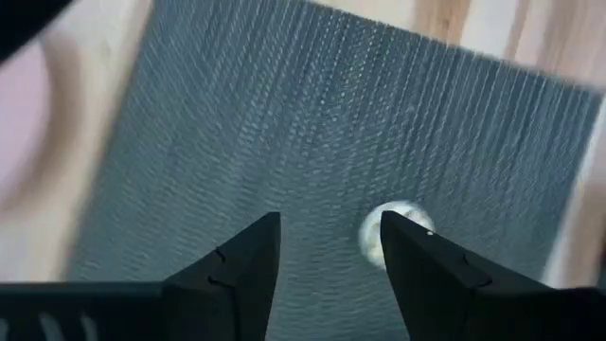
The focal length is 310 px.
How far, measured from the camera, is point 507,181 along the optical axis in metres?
0.232

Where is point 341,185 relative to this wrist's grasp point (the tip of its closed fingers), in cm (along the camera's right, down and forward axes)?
(1.8, -1.0, 12.7)

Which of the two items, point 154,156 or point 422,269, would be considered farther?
point 154,156

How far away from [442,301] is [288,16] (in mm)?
235

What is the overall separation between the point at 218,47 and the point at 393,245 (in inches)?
8.48

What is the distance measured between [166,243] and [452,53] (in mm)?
268

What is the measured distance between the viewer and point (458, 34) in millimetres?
236

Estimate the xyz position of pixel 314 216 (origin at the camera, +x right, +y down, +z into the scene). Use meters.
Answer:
(0.007, 0.033, 0.237)

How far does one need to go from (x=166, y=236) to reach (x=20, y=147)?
13.4 cm

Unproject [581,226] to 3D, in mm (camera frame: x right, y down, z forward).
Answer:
(209, 40, 230)

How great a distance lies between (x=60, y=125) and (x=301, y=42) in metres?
0.206

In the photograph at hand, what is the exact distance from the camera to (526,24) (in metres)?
0.234

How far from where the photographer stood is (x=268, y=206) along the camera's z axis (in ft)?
0.783

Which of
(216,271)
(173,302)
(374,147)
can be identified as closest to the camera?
(173,302)

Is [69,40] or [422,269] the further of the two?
[69,40]

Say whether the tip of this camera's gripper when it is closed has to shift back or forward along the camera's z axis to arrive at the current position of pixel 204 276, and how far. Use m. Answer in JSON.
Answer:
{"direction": "back", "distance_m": 0.047}

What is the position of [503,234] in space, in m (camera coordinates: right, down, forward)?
(0.151, 0.046, 0.232)

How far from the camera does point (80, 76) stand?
24.6 centimetres

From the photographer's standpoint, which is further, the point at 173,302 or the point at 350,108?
the point at 350,108

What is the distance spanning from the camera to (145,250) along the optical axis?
9.52 inches

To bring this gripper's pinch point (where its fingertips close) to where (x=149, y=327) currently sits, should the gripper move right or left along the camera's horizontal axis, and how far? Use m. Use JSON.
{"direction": "left", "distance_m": 0.028}

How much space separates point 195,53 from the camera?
0.798ft

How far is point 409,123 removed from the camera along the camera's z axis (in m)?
0.236

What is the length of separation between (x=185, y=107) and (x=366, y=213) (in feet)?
0.542

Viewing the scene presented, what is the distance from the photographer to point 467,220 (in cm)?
23.3

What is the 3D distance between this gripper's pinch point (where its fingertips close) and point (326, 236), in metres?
0.130

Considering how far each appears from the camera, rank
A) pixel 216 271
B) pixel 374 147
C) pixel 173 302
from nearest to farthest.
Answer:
pixel 173 302 < pixel 216 271 < pixel 374 147
